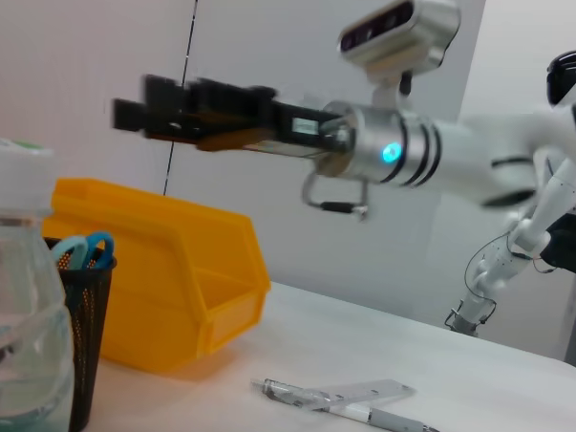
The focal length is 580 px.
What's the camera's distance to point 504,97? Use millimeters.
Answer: 2333 millimeters.
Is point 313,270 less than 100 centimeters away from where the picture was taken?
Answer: Yes.
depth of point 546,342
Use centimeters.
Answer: 226.5 centimeters.
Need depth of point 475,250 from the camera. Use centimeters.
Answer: 237.9 centimeters.
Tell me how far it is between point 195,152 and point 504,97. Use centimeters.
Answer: 181.3 centimeters.
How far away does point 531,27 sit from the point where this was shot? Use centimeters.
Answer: 230.5 centimeters.
